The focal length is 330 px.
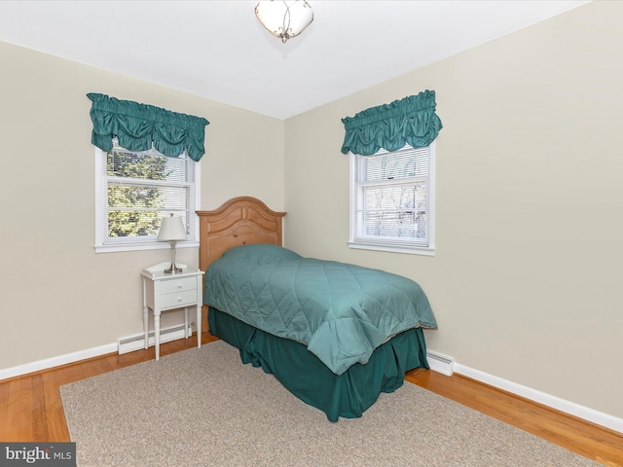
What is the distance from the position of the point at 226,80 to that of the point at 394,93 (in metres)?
1.54

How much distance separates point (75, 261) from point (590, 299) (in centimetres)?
370

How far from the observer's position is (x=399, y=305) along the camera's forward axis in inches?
92.6

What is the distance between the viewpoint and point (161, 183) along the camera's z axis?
3.14 metres

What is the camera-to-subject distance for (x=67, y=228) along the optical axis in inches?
105

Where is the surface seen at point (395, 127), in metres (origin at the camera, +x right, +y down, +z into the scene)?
(0.73, -0.92, 2.86)

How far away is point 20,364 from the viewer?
2.49 m

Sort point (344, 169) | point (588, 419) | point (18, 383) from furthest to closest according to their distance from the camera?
point (344, 169), point (18, 383), point (588, 419)

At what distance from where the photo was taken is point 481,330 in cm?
244

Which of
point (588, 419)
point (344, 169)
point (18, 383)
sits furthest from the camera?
point (344, 169)

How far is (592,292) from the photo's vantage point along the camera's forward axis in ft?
6.48

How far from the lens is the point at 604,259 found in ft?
6.34

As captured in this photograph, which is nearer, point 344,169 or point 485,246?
point 485,246

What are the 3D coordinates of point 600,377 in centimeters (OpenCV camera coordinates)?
(171, 86, 195)

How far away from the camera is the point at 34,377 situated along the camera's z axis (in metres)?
2.46

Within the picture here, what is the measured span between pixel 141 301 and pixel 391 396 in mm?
2341

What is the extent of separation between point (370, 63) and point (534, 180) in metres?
1.54

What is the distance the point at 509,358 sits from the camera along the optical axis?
2.30 m

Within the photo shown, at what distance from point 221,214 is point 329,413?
91.0 inches

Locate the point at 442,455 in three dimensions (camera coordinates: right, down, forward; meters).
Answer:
(0.66, 1.13, 1.67)

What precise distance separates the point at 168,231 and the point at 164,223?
0.29 feet

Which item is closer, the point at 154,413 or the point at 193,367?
the point at 154,413

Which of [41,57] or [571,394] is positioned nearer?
[571,394]
